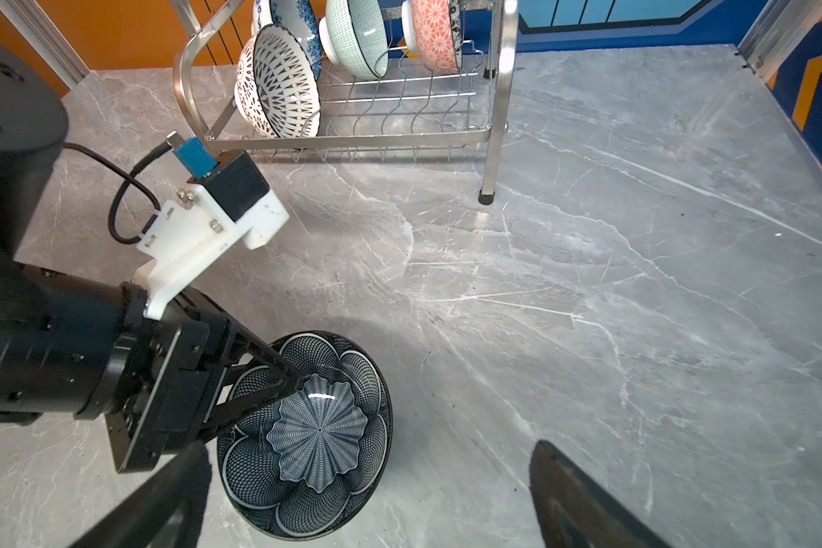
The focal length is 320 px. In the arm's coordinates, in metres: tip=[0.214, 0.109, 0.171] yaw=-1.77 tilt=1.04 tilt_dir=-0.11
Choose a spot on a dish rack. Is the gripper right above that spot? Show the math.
Dish rack: at (409, 113)
Going straight down, the gripper lands at: (405, 482)
Gap right in the picture: about 0.028 m
Gap up in the picture: about 0.411 m
Picture right, in the arm's axes = (cos(yaw), sin(yaw)) = (cos(-1.77), sin(-1.77)) = (-0.198, -0.980)
Picture up, in the arm's axes = (-sin(yaw), cos(yaw)) = (0.980, -0.198)
Move = gap right * picture right + gap up * picture up = 0.028 * (-0.198, -0.980) + 0.411 * (0.980, -0.198) = (0.397, -0.109) m
Target = tip + move = (0.214, 0.109) + (0.397, -0.109) = (0.611, 0.000) m
Length of the move = sqrt(0.397^2 + (-0.109)^2) = 0.412 m
Lined up (within 0.02 m)? 0.412 >= 0.02, so no
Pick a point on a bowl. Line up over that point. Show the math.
Bowl: at (276, 95)
Going straight down, the gripper lands at: (405, 482)
Gap right in the picture: about -0.131 m
Gap up in the picture: about 0.370 m
Picture right, in the arm's axes = (cos(yaw), sin(yaw)) = (cos(-1.77), sin(-1.77)) = (-0.198, -0.980)
Picture up, in the arm's axes = (-sin(yaw), cos(yaw)) = (0.980, -0.198)
Move = gap right * picture right + gap up * picture up = -0.131 * (-0.198, -0.980) + 0.370 * (0.980, -0.198) = (0.389, 0.055) m
Target = tip + move = (0.214, 0.109) + (0.389, 0.055) = (0.603, 0.164) m
Length of the move = sqrt(0.389^2 + 0.055^2) = 0.393 m
Lined up already (within 0.02 m)? 0.393 >= 0.02, so no
